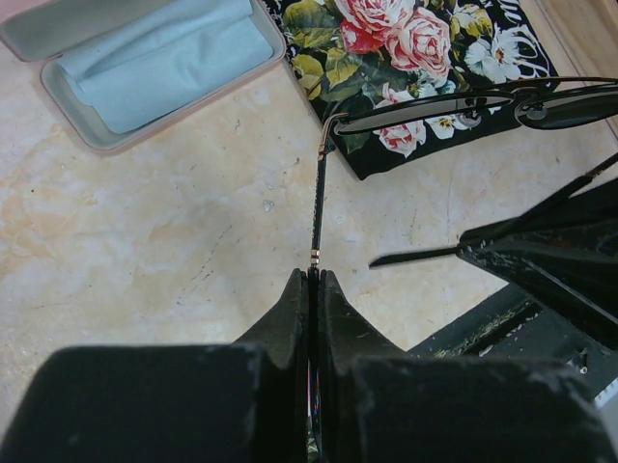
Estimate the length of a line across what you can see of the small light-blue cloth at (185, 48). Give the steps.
True span ≈ 13.8 cm
Edge pixels: (80, 100), (249, 18)
Span in pixels = √((249 - 80)² + (100 - 18)²) = 188 px
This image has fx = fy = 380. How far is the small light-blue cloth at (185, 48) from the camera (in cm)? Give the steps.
Depth = focal length × true span / span in pixels = 380 × 13.8 / 188 = 27.9 cm
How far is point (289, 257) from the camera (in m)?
0.297
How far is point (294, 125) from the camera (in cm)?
30.3
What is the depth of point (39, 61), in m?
0.247
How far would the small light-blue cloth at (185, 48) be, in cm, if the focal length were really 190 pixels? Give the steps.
Depth = focal length × true span / span in pixels = 190 × 13.8 / 188 = 13.9 cm
